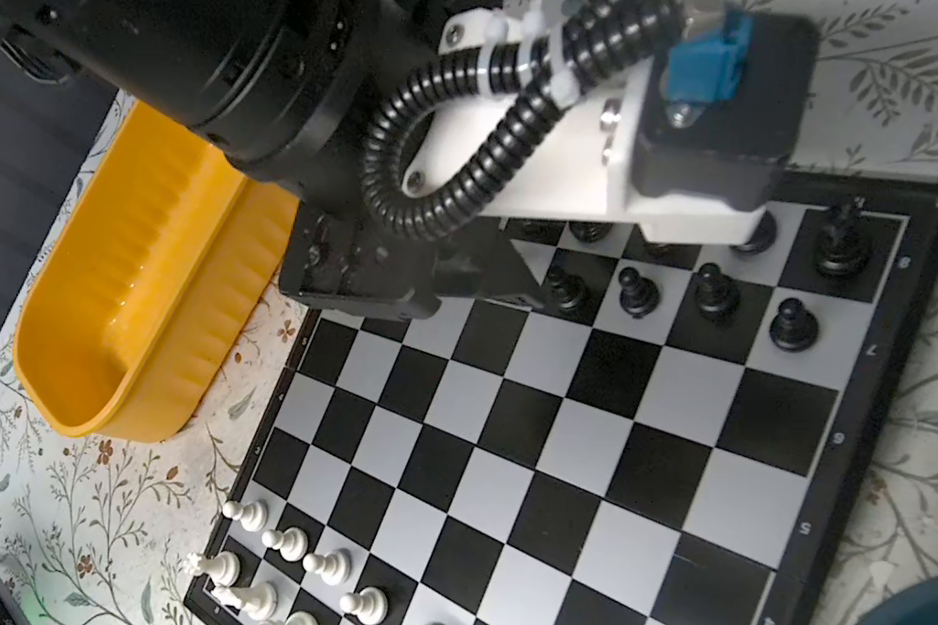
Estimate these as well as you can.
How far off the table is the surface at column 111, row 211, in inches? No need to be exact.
Measured up from the table, the surface at column 111, row 211 is at 2 inches.
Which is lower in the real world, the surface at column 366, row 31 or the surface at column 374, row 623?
The one that's lower is the surface at column 374, row 623.
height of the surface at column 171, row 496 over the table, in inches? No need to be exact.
The surface at column 171, row 496 is 0 inches above the table.
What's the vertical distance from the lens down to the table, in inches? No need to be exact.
The lens's height over the table is 11 inches.
